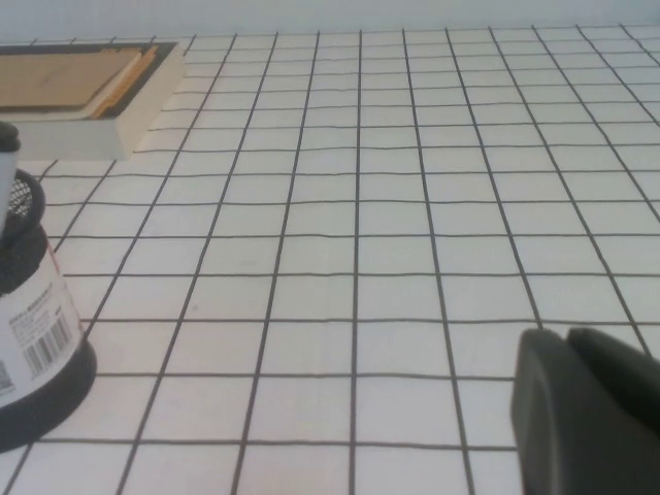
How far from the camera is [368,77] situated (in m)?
0.610

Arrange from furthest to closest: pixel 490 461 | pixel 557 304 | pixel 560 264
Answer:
pixel 560 264, pixel 557 304, pixel 490 461

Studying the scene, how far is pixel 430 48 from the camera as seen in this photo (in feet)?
2.182

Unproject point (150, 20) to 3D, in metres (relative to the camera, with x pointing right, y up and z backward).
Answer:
(-0.202, 0.277, -0.741)

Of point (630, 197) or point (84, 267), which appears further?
point (630, 197)

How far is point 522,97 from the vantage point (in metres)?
0.556

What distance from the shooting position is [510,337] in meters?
0.320

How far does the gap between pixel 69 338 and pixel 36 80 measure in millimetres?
323

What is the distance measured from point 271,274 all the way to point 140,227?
107 mm

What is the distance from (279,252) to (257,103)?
23.3 cm

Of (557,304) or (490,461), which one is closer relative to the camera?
(490,461)

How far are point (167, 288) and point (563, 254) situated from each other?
0.771ft

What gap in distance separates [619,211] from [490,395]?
0.187m

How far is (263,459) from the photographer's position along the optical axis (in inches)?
10.58

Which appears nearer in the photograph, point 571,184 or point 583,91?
point 571,184

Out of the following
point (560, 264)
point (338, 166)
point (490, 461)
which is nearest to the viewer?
point (490, 461)

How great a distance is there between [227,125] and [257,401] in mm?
309

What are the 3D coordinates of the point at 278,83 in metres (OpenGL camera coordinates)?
(-0.042, 0.168, -0.610)

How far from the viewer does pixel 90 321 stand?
345 mm

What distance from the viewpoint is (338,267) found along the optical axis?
373mm

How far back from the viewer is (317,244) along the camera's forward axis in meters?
0.393

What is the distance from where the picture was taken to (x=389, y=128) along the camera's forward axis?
1.705 ft

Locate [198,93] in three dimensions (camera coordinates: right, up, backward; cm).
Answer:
(-11.8, 15.4, -59.7)
